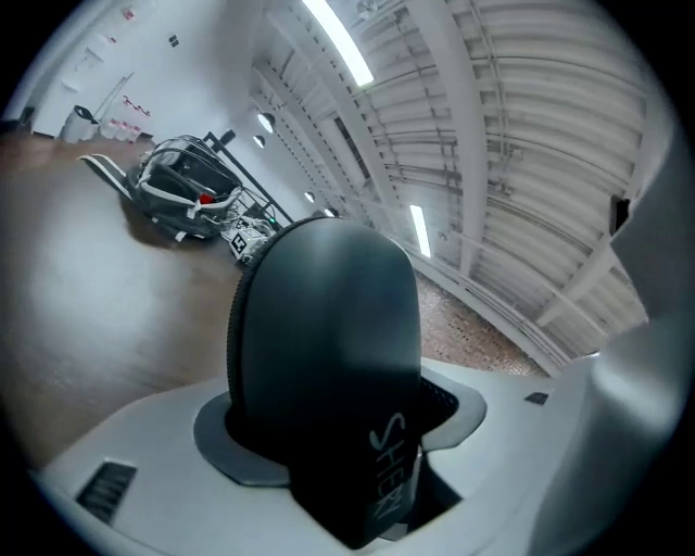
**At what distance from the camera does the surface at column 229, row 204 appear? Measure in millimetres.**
409 millimetres

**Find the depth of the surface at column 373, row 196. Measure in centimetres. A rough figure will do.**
366 centimetres

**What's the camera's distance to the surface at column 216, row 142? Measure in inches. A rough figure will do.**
77 inches

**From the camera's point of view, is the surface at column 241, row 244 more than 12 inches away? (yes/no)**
yes

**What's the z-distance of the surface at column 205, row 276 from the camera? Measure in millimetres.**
290 millimetres

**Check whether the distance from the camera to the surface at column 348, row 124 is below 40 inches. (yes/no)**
no

